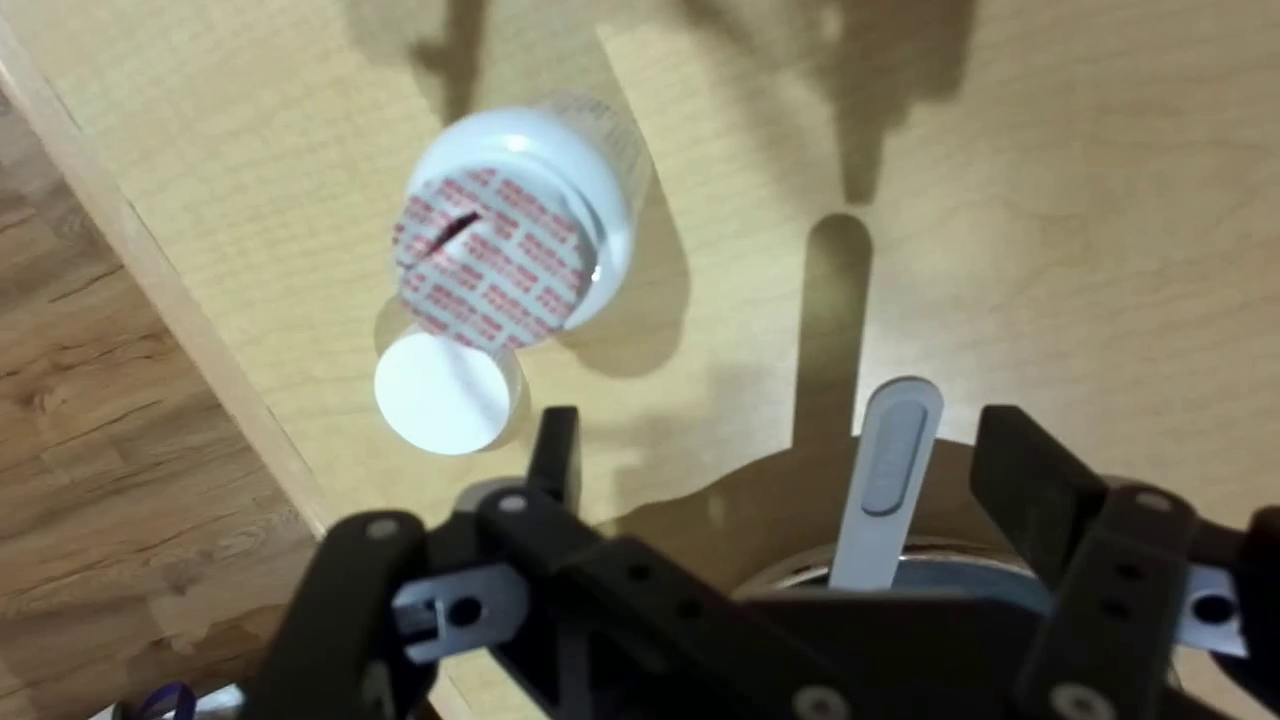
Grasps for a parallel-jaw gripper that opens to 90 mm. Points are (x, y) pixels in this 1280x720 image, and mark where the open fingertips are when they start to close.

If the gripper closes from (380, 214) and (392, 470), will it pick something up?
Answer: No

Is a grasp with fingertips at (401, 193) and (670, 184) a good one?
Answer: Yes

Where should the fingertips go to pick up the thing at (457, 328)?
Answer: [[415, 88], [653, 323]]

